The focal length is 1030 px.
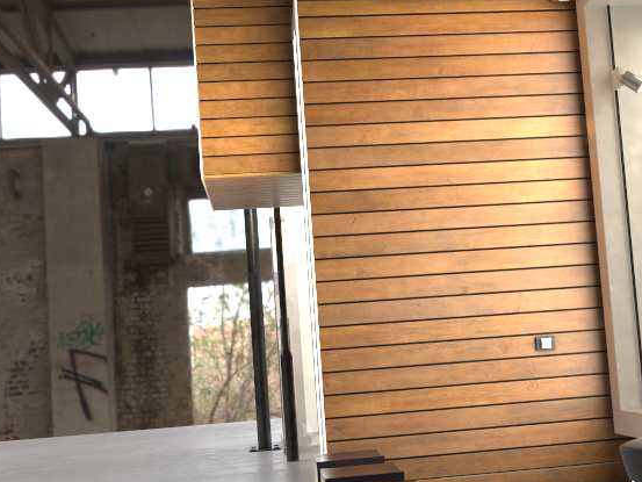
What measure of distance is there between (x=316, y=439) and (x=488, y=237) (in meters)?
4.52

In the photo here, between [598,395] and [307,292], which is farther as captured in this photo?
[307,292]

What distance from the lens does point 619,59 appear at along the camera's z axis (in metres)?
6.17

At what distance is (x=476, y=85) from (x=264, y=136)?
1.76 meters

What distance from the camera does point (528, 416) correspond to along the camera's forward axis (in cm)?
607

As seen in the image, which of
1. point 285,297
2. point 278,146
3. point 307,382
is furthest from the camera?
point 307,382

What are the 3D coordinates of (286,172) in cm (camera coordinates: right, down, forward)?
(-24, -49, 737)

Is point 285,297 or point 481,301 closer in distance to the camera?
point 481,301

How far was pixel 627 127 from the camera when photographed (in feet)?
20.1

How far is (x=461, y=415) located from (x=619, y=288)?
1.21m

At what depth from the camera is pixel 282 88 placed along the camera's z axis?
7.44 m

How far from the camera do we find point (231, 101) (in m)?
7.40

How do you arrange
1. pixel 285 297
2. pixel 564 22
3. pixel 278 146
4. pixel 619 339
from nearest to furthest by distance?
1. pixel 619 339
2. pixel 564 22
3. pixel 278 146
4. pixel 285 297

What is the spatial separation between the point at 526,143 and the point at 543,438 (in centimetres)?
180

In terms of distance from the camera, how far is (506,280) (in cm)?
616

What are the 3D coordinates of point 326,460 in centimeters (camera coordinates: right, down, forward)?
(3, 111, 518)

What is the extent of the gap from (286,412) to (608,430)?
3.86 metres

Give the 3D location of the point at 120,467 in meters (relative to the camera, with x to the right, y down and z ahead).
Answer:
(-1.94, 2.20, 10.12)

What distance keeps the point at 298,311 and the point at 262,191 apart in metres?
2.43

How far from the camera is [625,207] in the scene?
19.9 feet

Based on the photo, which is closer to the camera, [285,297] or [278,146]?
[278,146]

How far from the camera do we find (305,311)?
403 inches

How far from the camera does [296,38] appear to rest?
627cm
